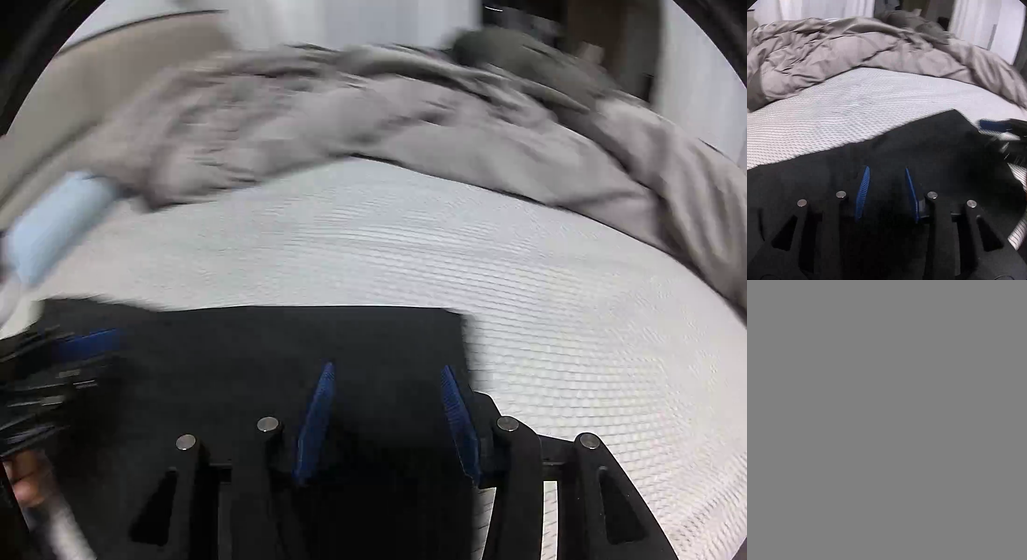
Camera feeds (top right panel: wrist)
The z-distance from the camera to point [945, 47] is 520 millimetres.
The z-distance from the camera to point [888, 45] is 506 millimetres.
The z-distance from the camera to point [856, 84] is 402 millimetres.
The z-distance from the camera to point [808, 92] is 348 millimetres.
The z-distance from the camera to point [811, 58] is 375 millimetres.
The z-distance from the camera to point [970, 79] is 564 millimetres.
